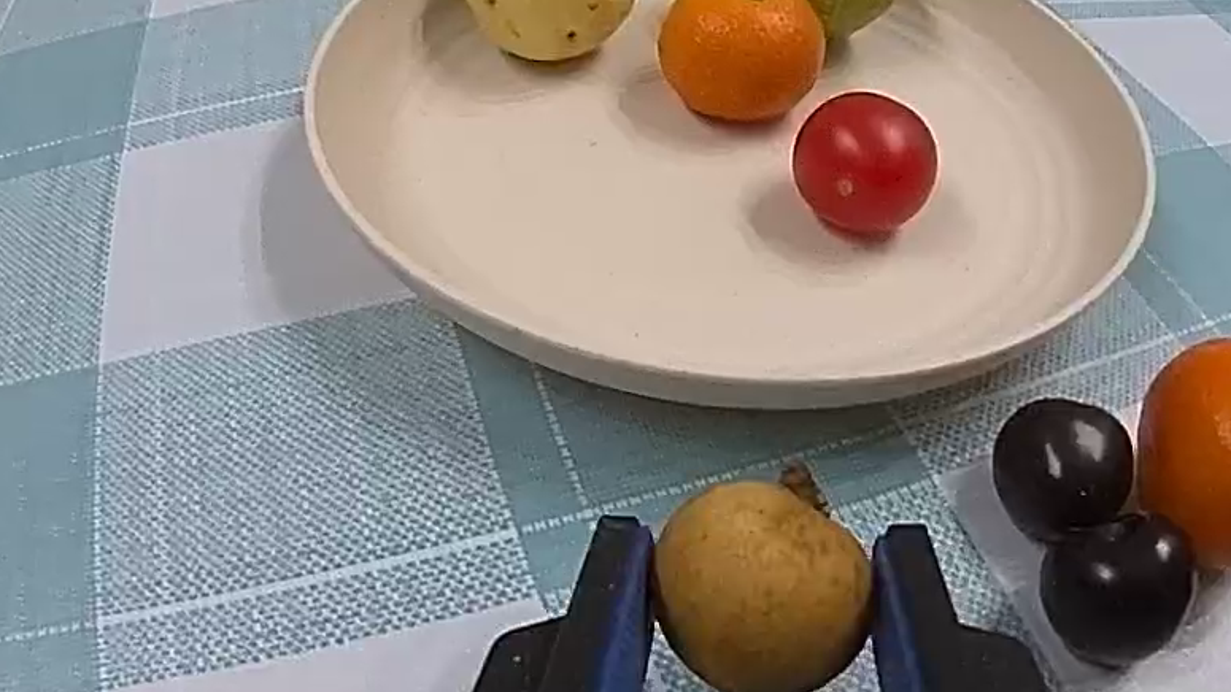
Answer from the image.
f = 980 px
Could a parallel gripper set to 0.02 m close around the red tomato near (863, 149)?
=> No
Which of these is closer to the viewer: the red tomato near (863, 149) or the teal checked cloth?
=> The teal checked cloth
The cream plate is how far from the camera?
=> About 0.242 m
